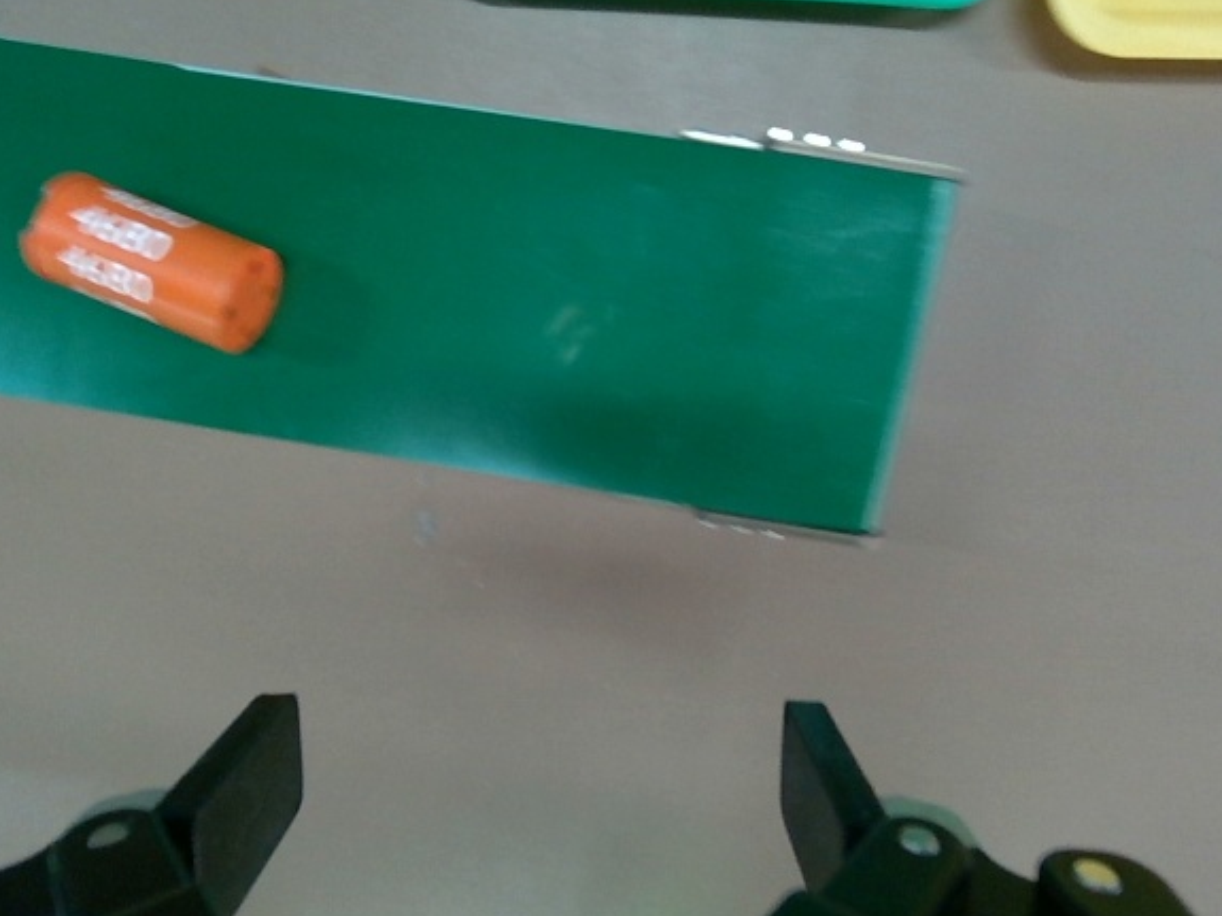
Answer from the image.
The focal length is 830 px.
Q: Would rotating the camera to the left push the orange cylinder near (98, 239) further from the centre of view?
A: no
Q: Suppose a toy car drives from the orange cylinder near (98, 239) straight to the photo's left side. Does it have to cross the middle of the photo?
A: no
